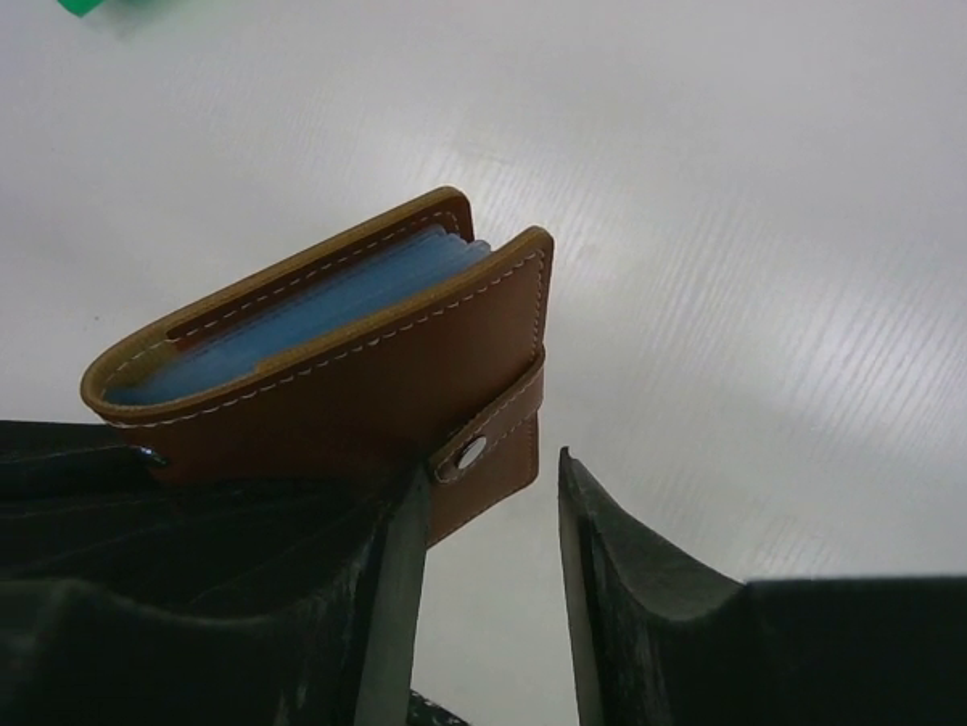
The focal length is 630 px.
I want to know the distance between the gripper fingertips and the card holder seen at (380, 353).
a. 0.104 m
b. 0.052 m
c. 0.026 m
b
